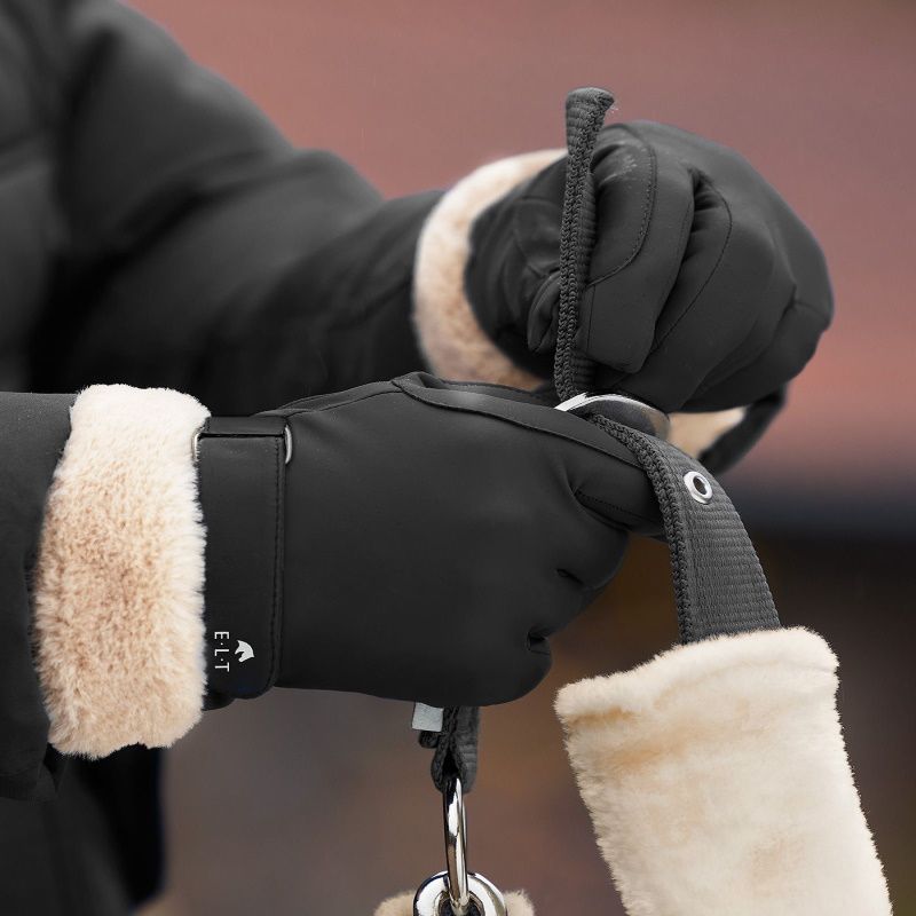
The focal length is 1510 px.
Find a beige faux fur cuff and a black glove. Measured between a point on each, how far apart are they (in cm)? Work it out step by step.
Beige faux fur cuff: at (124, 574), depth ~ 43.0 cm
Black glove: at (409, 542), depth ~ 45.1 cm
Offset in the image plane ~ 8.1 cm
Depth offset = 45.1 - 43.0 = 2.1 cm
Distance = sqrt(offset in the image plane**2 + depth offset**2) = sqrt(8.1**2 + 2.1**2) = 8.4 cm
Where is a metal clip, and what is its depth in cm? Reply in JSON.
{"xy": [621, 412], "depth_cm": 49.8}
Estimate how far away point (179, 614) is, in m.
0.432
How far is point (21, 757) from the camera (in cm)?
43.7
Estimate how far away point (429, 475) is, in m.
0.454
